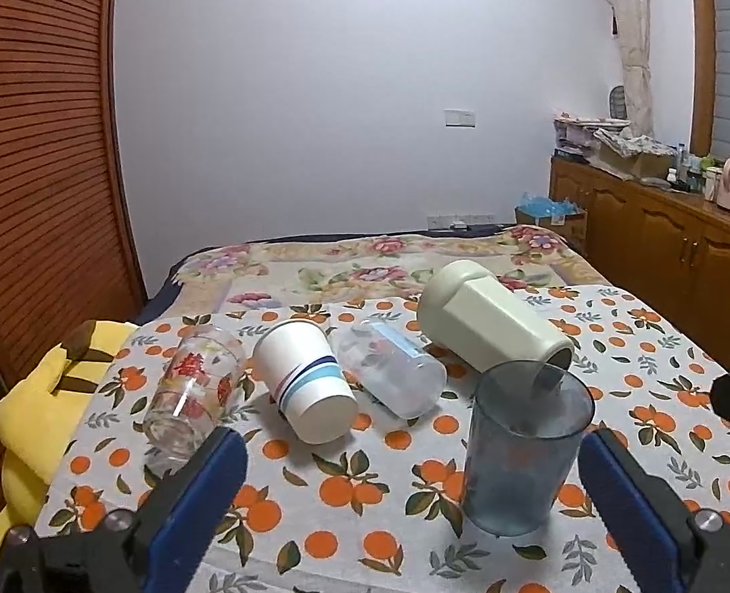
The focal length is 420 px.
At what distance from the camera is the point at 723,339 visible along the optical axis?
1.09m

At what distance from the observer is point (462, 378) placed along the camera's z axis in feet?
1.24

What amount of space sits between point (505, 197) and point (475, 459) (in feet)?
7.88

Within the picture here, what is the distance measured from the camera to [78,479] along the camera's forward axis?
0.845 ft

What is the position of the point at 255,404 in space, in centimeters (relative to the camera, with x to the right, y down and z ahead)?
(-9.9, 9.4, 35.2)

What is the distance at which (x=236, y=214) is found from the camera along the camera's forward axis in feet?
7.31

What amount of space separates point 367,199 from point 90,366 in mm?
1910

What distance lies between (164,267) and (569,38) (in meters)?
2.80

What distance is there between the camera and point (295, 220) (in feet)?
7.53

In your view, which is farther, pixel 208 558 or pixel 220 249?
pixel 220 249

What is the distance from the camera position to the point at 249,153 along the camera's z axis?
2093mm

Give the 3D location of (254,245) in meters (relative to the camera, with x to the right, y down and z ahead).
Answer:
(-0.407, -0.188, 1.475)

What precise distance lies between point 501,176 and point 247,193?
146.5 cm

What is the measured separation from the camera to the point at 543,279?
47.26 inches

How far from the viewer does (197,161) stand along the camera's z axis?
2.07 m

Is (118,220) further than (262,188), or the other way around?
(262,188)

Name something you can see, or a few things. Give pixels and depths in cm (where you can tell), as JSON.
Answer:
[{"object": "translucent blue cup", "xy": [519, 451], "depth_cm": 18.4}, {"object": "yellow cloth", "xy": [36, 407]}, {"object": "cream faceted cup", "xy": [489, 322], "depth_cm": 33.7}, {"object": "printed glass", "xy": [191, 397]}, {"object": "clear plastic cup", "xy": [391, 366]}, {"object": "wooden sideboard", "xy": [689, 251], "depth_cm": 125.7}]

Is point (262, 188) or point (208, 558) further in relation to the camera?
point (262, 188)
